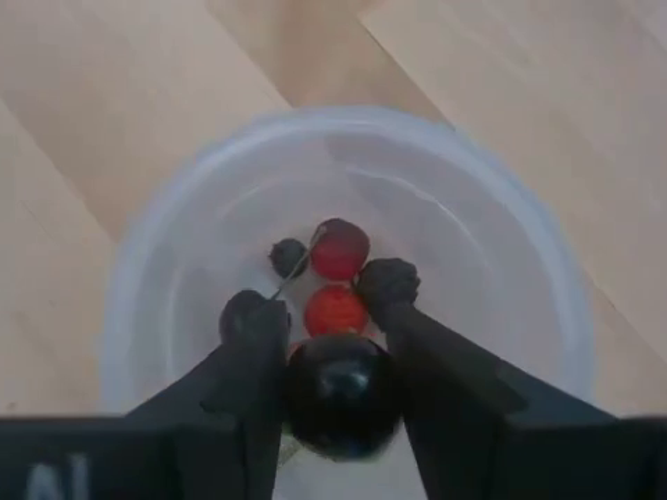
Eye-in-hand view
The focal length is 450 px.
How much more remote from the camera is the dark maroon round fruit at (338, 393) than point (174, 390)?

0.8 inches.

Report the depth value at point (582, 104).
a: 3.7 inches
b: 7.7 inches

b

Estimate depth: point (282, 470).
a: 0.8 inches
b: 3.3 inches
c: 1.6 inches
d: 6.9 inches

d

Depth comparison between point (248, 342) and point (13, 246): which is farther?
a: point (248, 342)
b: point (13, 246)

b

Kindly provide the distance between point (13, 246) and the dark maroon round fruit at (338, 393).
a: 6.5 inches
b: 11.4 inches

a

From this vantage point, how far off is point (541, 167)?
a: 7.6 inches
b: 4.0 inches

a

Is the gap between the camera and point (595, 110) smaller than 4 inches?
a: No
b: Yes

a

